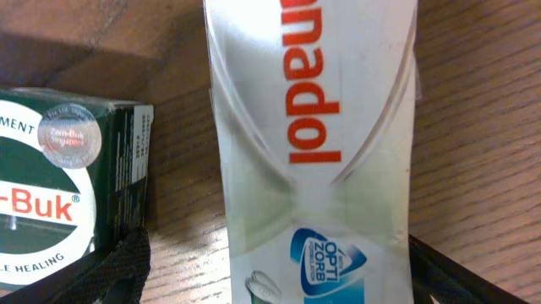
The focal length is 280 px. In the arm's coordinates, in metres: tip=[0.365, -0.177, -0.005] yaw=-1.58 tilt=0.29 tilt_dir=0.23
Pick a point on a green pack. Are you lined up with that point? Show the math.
Green pack: pixel (76, 138)
Where the gripper would land: (267, 251)
Offset right in the picture ≈ -0.050 m
Offset up in the picture ≈ 0.041 m
Picture right, in the arm's axes = (cos(yaw), sin(yaw)) = (cos(-1.58), sin(-1.58)) = (-0.009, -1.000)
Picture up, in the arm's axes = (-sin(yaw), cos(yaw)) = (1.000, -0.009)
Move = offset right × picture right + offset up × picture up = -0.050 × (-0.009, -1.000) + 0.041 × (1.000, -0.009) = (0.041, 0.050) m
New position = tip + move = (0.365, -0.177) + (0.041, 0.050) = (0.406, -0.127) m
Distance to move = √(0.041² + 0.050²) = 0.065 m
Lined up (within 0.02 m)? 0.065 ≥ 0.02, so no
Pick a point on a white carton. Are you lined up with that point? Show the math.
White carton: pixel (313, 62)
Where the gripper would land: (267, 251)
Offset right in the picture ≈ 0.011 m
Offset up in the picture ≈ 0.059 m
Picture right, in the arm's axes = (cos(yaw), sin(yaw)) = (cos(-1.58), sin(-1.58)) = (-0.009, -1.000)
Picture up, in the arm's axes = (-sin(yaw), cos(yaw)) = (1.000, -0.009)
Move = offset right × picture right + offset up × picture up = 0.011 × (-0.009, -1.000) + 0.059 × (1.000, -0.009) = (0.059, -0.012) m
New position = tip + move = (0.365, -0.177) + (0.059, -0.012) = (0.424, -0.189) m
Distance to move = √(0.059² + (-0.012)²) = 0.060 m
Lined up (within 0.02 m)? 0.060 ≥ 0.02, so no
